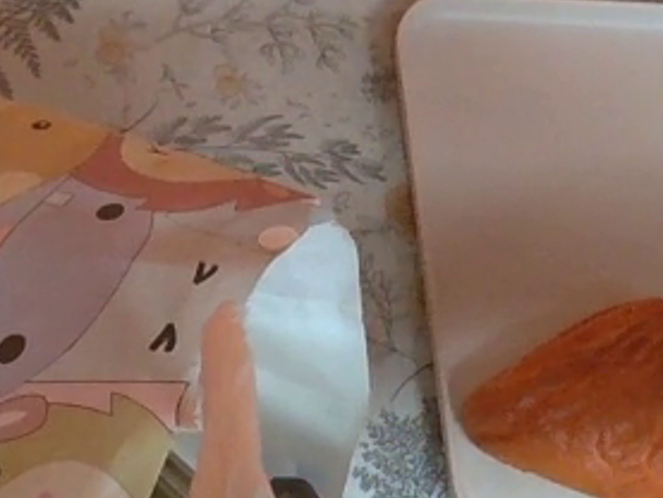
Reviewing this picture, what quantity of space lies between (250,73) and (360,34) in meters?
0.062

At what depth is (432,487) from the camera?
0.398 meters

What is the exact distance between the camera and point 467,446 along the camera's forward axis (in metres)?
0.404

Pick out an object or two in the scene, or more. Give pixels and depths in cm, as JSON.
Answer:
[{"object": "orange-brown pastry", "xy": [618, 405], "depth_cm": 38.4}, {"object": "beige tray", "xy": [570, 178], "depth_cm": 46.6}]

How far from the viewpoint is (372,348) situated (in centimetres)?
41.2

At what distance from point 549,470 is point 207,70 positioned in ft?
0.757

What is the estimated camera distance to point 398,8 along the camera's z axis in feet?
1.562

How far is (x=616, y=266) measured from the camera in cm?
45.5

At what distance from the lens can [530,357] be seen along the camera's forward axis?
0.407 metres

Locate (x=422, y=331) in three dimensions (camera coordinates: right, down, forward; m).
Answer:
(0.039, 0.036, 0.421)

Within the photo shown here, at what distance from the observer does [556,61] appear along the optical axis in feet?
1.600

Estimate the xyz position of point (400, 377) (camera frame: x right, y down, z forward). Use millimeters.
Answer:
(29, 55, 411)

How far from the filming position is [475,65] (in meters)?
0.474

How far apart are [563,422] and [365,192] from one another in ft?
0.434
